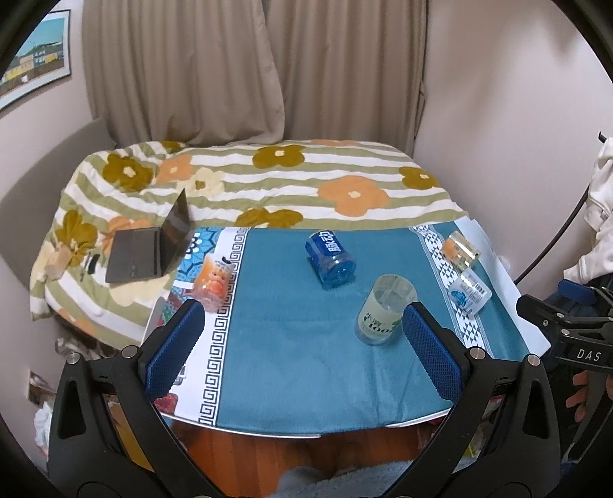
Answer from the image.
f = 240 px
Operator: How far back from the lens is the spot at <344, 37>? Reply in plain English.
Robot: The depth is 100.5cm.
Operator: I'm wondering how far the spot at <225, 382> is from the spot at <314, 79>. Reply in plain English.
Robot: My estimate is 150.3cm.
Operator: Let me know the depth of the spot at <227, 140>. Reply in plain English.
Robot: Looks like 137.9cm.
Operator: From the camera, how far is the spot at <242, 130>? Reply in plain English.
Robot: Depth: 133.7cm.
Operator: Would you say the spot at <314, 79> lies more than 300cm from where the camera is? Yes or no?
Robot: no
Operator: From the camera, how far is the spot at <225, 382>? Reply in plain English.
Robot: Depth: 28.6cm.
